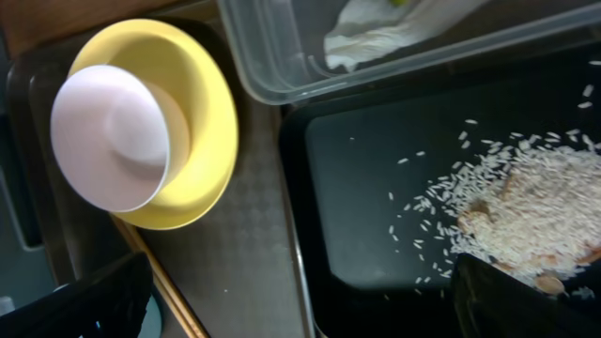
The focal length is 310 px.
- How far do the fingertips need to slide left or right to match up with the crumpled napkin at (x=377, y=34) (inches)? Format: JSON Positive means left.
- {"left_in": -2.1}
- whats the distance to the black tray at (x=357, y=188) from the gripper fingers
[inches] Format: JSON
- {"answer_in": 6.5}
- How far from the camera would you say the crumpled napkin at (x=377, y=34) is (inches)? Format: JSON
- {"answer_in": 8.1}
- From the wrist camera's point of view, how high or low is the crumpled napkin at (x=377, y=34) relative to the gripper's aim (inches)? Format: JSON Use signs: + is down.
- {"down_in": -2.7}
